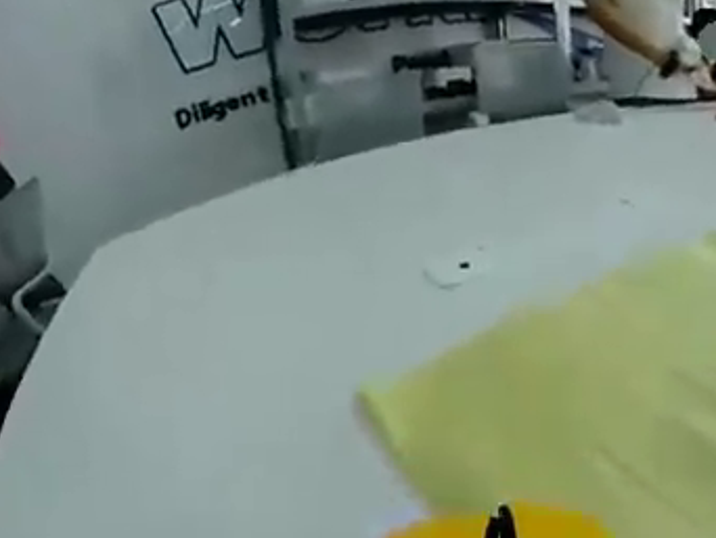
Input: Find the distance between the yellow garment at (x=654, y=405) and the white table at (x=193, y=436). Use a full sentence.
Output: The distance separating the yellow garment at (x=654, y=405) and the white table at (x=193, y=436) is roughly 10.7 in.
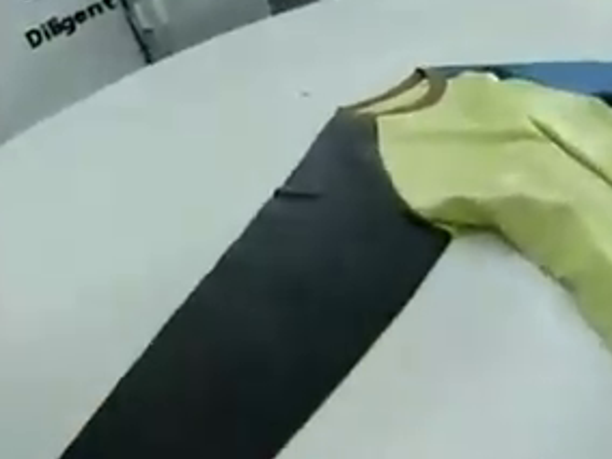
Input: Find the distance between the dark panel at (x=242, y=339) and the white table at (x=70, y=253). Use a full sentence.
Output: The distance separating the dark panel at (x=242, y=339) and the white table at (x=70, y=253) is roughly 8.8 in.
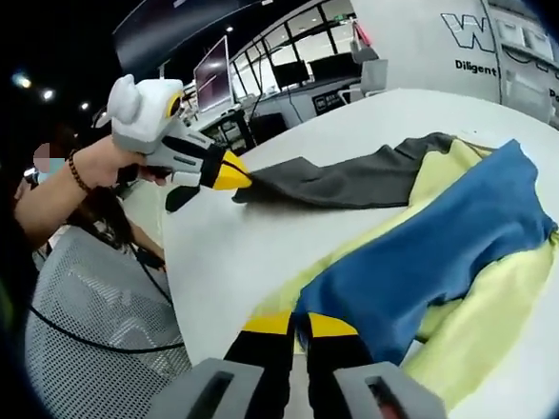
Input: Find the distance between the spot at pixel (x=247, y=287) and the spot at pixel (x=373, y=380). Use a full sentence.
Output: The distance separating the spot at pixel (x=247, y=287) and the spot at pixel (x=373, y=380) is roughly 6.0 in.
